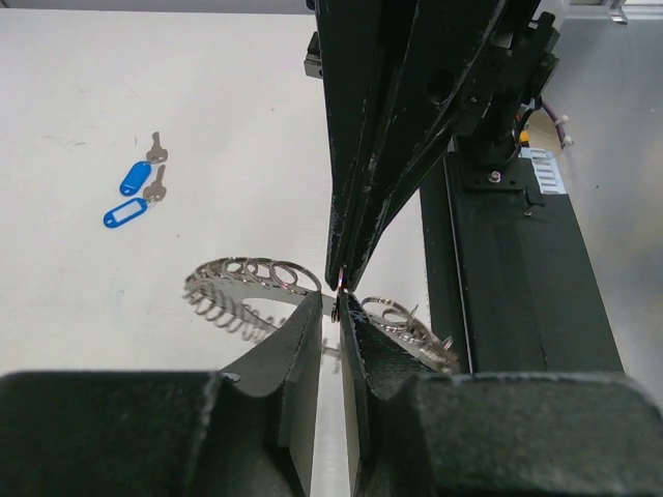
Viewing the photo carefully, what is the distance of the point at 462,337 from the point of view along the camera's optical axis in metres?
0.378

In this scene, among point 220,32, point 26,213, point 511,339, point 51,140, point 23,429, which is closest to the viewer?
point 23,429

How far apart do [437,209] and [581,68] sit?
33.3cm

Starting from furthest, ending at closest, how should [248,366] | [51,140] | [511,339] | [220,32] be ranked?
[220,32], [51,140], [511,339], [248,366]

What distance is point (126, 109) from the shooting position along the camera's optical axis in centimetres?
52.6

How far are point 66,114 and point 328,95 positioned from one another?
0.542m

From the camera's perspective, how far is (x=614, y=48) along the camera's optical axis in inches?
23.08

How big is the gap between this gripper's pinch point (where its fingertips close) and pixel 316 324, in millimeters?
21

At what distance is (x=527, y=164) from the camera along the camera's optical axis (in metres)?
0.470

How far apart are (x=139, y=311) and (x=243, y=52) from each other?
40.5 centimetres

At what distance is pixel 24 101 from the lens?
1.746ft

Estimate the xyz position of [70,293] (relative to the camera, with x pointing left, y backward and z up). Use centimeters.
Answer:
(25.6, -39.3, -3.7)

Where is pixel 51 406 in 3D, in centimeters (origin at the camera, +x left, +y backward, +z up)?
(2.3, -3.2, -1.2)

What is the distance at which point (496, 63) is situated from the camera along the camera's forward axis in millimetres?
143

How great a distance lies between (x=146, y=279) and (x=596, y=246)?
1.512ft

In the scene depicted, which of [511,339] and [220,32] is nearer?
[511,339]

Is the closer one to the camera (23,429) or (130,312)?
(23,429)

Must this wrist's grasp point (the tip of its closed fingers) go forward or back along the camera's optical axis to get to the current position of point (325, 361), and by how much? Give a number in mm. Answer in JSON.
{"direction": "forward", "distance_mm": 211}

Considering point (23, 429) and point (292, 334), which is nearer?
point (23, 429)

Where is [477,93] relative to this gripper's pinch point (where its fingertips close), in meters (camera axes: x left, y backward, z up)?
(-0.057, -0.005, 0.079)

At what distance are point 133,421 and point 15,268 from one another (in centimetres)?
48.4

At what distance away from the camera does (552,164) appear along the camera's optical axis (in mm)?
476

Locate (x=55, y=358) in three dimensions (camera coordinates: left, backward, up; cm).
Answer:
(25.0, -36.0, -9.3)

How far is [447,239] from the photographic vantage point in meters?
0.435

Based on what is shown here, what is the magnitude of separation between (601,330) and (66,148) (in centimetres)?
61.9

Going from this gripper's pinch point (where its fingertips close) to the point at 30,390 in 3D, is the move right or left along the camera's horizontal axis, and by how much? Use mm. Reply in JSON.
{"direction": "left", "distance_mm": 23}

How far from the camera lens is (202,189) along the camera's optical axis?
0.459 meters
